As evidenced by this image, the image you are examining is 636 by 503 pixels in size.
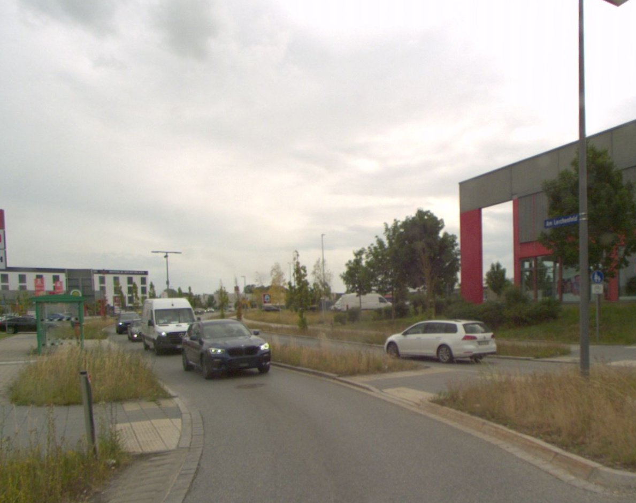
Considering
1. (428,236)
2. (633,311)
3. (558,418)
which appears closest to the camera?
(558,418)

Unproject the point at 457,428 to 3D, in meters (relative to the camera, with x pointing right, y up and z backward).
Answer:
(2.07, -2.58, -6.64)

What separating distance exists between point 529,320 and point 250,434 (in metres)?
21.8

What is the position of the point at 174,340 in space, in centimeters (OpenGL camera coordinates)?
(-611, -399, -2237)

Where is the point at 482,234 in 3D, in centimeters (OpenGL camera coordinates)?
(1389, 147, -3943)

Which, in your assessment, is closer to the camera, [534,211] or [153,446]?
[153,446]

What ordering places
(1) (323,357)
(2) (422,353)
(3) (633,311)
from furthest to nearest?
(3) (633,311)
(2) (422,353)
(1) (323,357)

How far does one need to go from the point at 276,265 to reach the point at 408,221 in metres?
32.2

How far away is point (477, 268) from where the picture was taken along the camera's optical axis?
39.4 metres

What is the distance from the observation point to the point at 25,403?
10.3 metres

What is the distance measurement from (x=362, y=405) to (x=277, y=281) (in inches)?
2114

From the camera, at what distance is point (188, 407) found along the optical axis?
1051 cm

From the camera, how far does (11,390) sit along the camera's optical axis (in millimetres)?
12567

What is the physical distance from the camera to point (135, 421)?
8.90 m

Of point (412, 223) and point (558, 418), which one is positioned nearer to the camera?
point (558, 418)

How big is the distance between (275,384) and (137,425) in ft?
15.7

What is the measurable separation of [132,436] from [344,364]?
6.18 meters

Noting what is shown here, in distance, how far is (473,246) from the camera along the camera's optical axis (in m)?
40.1

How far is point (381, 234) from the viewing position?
39215mm

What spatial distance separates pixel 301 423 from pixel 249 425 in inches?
35.5

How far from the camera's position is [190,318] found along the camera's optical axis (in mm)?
24850

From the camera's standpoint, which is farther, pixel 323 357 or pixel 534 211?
pixel 534 211

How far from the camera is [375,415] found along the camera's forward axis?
27.7ft
